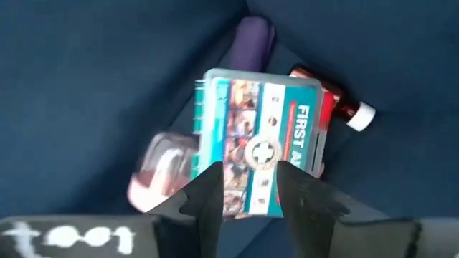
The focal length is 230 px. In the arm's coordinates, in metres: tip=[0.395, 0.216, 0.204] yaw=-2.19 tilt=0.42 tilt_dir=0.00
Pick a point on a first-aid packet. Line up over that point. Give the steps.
First-aid packet: at (262, 140)
Spot straight below the gripper: (273, 150)
Gap right in the image ≈ -0.010 m
Gap up in the image ≈ 0.010 m
Image right, in the arm's axes = (cos(yaw), sin(yaw)) = (cos(-2.19), sin(-2.19)) = (-0.580, -0.814)
Image up, in the arm's axes = (-sin(yaw), cos(yaw)) = (0.814, -0.580)
Move = gap right × image right + gap up × image up = -0.010 × (-0.580, -0.814) + 0.010 × (0.814, -0.580) = (0.014, 0.002) m
New position = tip + move = (0.395, 0.216) + (0.014, 0.002) = (0.409, 0.218) m
Length of the move = √(0.014² + 0.002²) = 0.014 m
Lined up before the move (within 0.02 m)? 0.014 < 0.02, so yes
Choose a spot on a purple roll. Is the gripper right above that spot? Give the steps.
Purple roll: at (252, 39)
Spot straight below the gripper: (273, 150)
Gap right in the image ≈ -0.025 m
Gap up in the image ≈ 0.122 m
Image right, in the arm's axes = (cos(yaw), sin(yaw)) = (cos(-2.19), sin(-2.19)) = (-0.580, -0.814)
Image up, in the arm's axes = (-sin(yaw), cos(yaw)) = (0.814, -0.580)
Move = gap right × image right + gap up × image up = -0.025 × (-0.580, -0.814) + 0.122 × (0.814, -0.580) = (0.114, -0.050) m
New position = tip + move = (0.395, 0.216) + (0.114, -0.050) = (0.509, 0.166) m
Length of the move = √(0.114² + (-0.050)²) = 0.124 m
Lined up (within 0.02 m)? 0.124 ≥ 0.02, so no
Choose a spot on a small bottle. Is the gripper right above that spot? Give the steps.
Small bottle: at (344, 107)
Spot straight below the gripper: (273, 150)
Gap right in the image ≈ 0.075 m
Gap up in the image ≈ 0.043 m
Image right, in the arm's axes = (cos(yaw), sin(yaw)) = (cos(-2.19), sin(-2.19)) = (-0.580, -0.814)
Image up, in the arm's axes = (-sin(yaw), cos(yaw)) = (0.814, -0.580)
Move = gap right × image right + gap up × image up = 0.075 × (-0.580, -0.814) + 0.043 × (0.814, -0.580) = (-0.008, -0.086) m
New position = tip + move = (0.395, 0.216) + (-0.008, -0.086) = (0.387, 0.130) m
Length of the move = √((-0.008)² + (-0.086)²) = 0.086 m
Lined up (within 0.02 m)? 0.086 ≥ 0.02, so no
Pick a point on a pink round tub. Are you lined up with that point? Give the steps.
Pink round tub: at (163, 168)
Spot straight below the gripper: (273, 150)
Gap right in the image ≈ -0.128 m
Gap up in the image ≈ -0.026 m
Image right, in the arm's axes = (cos(yaw), sin(yaw)) = (cos(-2.19), sin(-2.19)) = (-0.580, -0.814)
Image up, in the arm's axes = (-sin(yaw), cos(yaw)) = (0.814, -0.580)
Move = gap right × image right + gap up × image up = -0.128 × (-0.580, -0.814) + (-0.026) × (0.814, -0.580) = (0.053, 0.119) m
New position = tip + move = (0.395, 0.216) + (0.053, 0.119) = (0.448, 0.335) m
Length of the move = √(0.053² + 0.119²) = 0.130 m
Lined up (within 0.02 m)? 0.130 ≥ 0.02, so no
